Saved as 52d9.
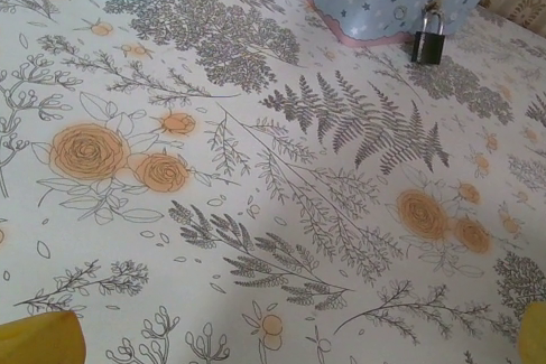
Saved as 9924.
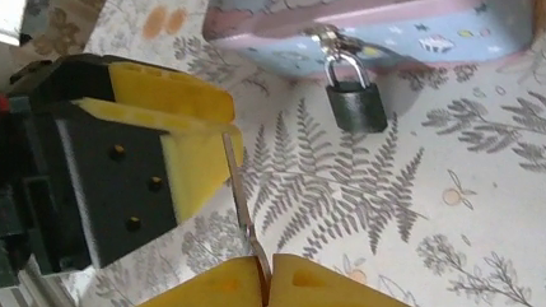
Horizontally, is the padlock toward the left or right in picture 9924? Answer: Right
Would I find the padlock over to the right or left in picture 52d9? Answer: Right
